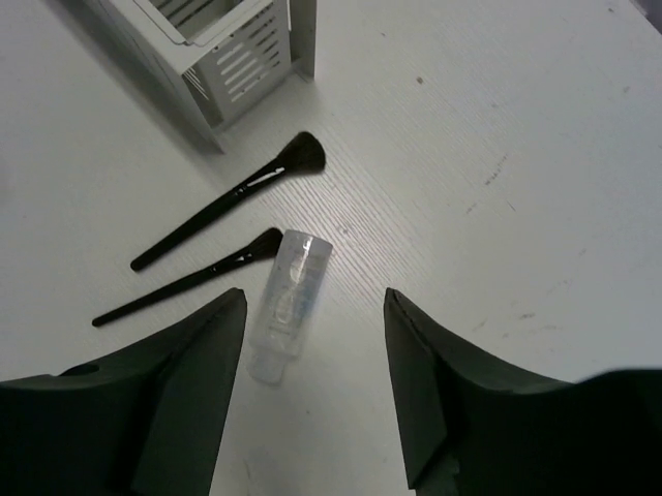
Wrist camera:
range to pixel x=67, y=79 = 35.6 centimeters.
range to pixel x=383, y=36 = 37.6 centimeters.
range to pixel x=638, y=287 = 36.6 centimeters.
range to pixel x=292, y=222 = 35.4 centimeters.
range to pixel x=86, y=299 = 33.8 centimeters.
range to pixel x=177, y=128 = 35.7 centimeters.
